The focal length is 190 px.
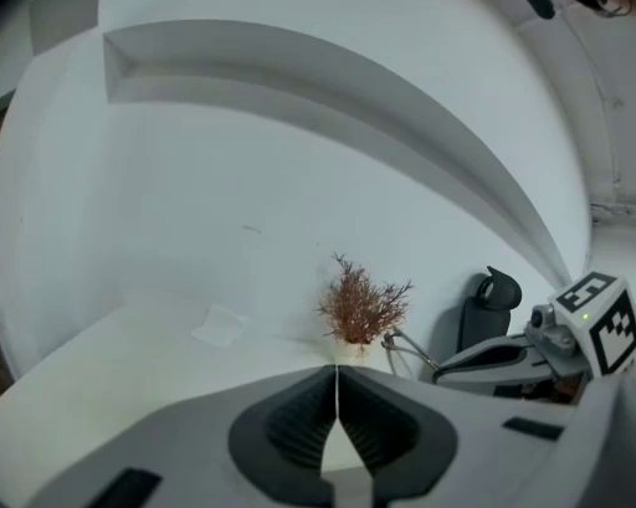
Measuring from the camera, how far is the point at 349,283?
1.530 ft

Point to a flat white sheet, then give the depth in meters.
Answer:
[219,323], 0.470 meters

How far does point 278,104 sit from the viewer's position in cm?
44.9

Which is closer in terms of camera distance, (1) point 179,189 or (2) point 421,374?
(1) point 179,189

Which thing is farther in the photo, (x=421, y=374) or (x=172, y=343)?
(x=421, y=374)

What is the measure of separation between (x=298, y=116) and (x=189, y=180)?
32.9cm

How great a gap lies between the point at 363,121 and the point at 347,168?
16.8 cm

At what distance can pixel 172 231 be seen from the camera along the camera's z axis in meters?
0.43

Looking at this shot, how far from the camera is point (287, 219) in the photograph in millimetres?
487

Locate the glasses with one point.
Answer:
(396,344)

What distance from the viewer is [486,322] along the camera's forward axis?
597mm

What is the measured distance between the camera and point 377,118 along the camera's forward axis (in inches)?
19.91

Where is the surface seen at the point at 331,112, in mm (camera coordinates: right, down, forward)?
(28, -408, 478)

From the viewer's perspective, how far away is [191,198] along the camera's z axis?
0.43 m

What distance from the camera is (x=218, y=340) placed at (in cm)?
41.6

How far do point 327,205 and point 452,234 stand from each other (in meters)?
0.50

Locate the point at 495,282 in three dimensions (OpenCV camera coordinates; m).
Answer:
(0.693, 0.097, 0.545)

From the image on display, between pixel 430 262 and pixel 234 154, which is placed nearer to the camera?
pixel 234 154

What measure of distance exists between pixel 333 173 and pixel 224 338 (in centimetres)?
52.3
